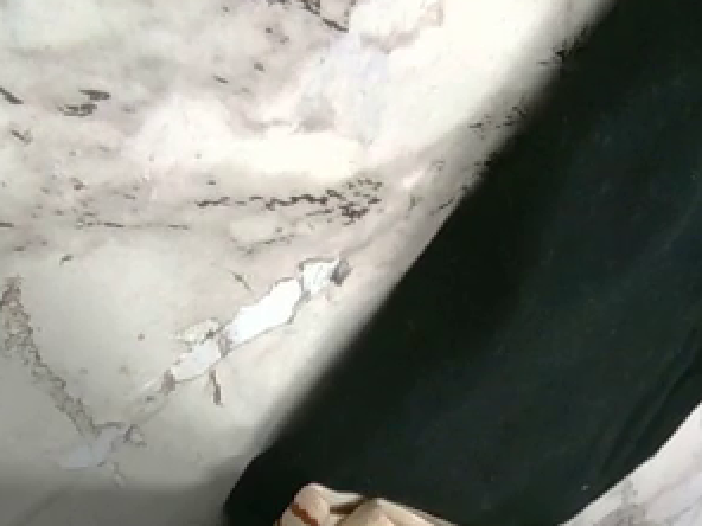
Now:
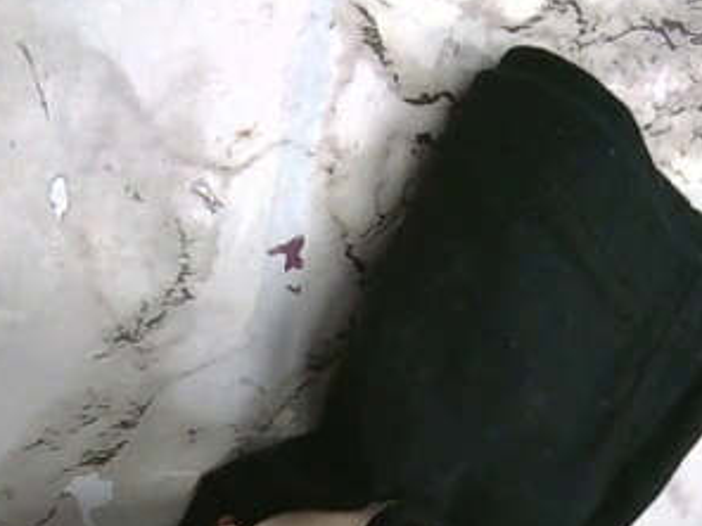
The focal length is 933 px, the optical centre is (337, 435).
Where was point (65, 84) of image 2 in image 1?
out of view
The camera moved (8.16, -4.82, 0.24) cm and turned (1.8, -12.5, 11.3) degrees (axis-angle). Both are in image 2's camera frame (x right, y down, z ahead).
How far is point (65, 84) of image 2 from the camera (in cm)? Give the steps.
Match in image 1: out of view, so can't triangulate
Depth ≈ 11.0 cm
